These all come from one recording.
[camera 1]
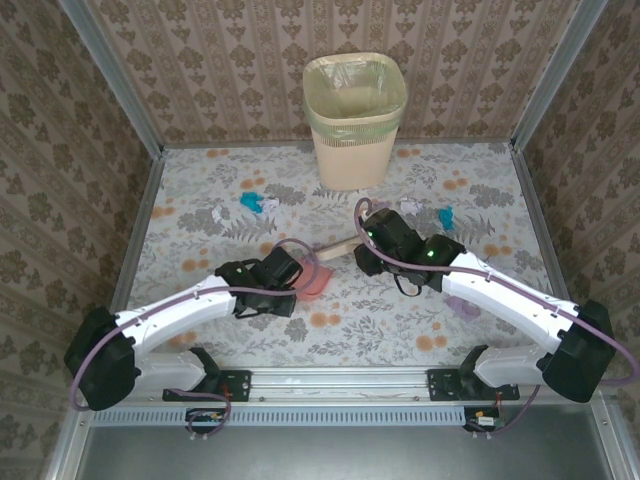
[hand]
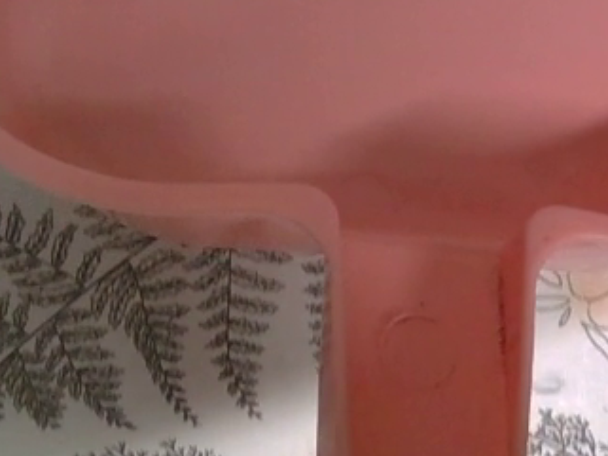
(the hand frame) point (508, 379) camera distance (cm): 8
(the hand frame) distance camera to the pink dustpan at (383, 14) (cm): 13
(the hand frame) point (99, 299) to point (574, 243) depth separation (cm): 6
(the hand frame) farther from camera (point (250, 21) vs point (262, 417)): point (262, 417)
